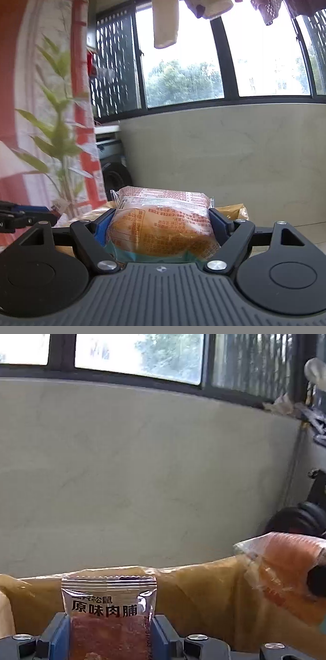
Find the depth of the low tiled wall at (68,483). I need it in m. Return JSON. -> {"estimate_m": 1.35}
Find the depth of the exercise bike at (302,521). I need it in m. Return JSON. -> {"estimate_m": 1.64}
Find the depth of the spot at (186,410). I need it in m. Return JSON. -> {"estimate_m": 1.55}
Find the depth of the spot at (279,395). I need it in m. Return JSON. -> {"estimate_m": 2.00}
Find the depth of the cardboard box at (210,596). I need it in m. Return JSON. -> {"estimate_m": 0.40}
Find the depth of the spot at (246,354). I need it in m. Return JSON. -> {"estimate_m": 1.88}
